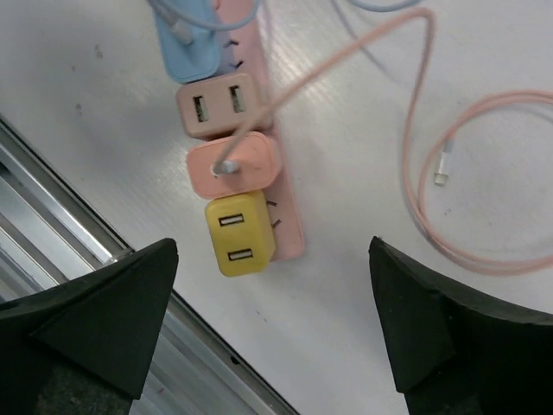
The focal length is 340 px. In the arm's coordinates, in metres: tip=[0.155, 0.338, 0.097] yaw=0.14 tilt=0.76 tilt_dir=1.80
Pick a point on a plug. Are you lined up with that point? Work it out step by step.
Plug: at (216, 104)
Where the gripper would land if it went straight down: (284, 223)
Error right in the picture ≈ -0.027 m
Error up in the picture ≈ 0.065 m
Picture right, in the arm's axes = (cos(yaw), sin(yaw)) = (cos(0.14), sin(0.14)) = (0.990, 0.140)
Picture up, in the arm's axes = (-sin(yaw), cos(yaw)) = (-0.140, 0.990)
Move = error right × picture right + error up × picture up = -0.027 × (0.990, 0.140) + 0.065 × (-0.140, 0.990) = (-0.036, 0.061) m
Goal = tip + move = (0.155, 0.338) + (-0.036, 0.061) = (0.119, 0.399) m
Length of the move = √((-0.036)² + 0.061²) = 0.071 m
Lined up (within 0.02 m)? 0.071 ≥ 0.02, so no
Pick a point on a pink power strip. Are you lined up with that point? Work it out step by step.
Pink power strip: at (285, 235)
Where the gripper would land if it went straight down: (284, 223)
Error right in the picture ≈ 0.001 m
Error up in the picture ≈ -0.007 m
Picture right, in the arm's axes = (cos(yaw), sin(yaw)) = (cos(0.14), sin(0.14)) = (0.990, 0.140)
Picture up, in the arm's axes = (-sin(yaw), cos(yaw)) = (-0.140, 0.990)
Move = error right × picture right + error up × picture up = 0.001 × (0.990, 0.140) + (-0.007) × (-0.140, 0.990) = (0.002, -0.007) m
Goal = tip + move = (0.155, 0.338) + (0.002, -0.007) = (0.157, 0.331) m
Length of the move = √(0.002² + (-0.007)²) = 0.007 m
Lined up (within 0.02 m)? 0.007 < 0.02, so yes
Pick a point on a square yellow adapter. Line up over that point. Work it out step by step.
Square yellow adapter: at (238, 220)
Where the gripper would land if it went straight down: (284, 223)
Error right in the picture ≈ -0.018 m
Error up in the picture ≈ 0.010 m
Picture right, in the arm's axes = (cos(yaw), sin(yaw)) = (cos(0.14), sin(0.14)) = (0.990, 0.140)
Picture up, in the arm's axes = (-sin(yaw), cos(yaw)) = (-0.140, 0.990)
Move = error right × picture right + error up × picture up = -0.018 × (0.990, 0.140) + 0.010 × (-0.140, 0.990) = (-0.019, 0.007) m
Goal = tip + move = (0.155, 0.338) + (-0.019, 0.007) = (0.136, 0.345) m
Length of the move = √((-0.019)² + 0.007²) = 0.02025 m
Lined up already (within 0.02 m)? 0.02025 ≥ 0.02, so no
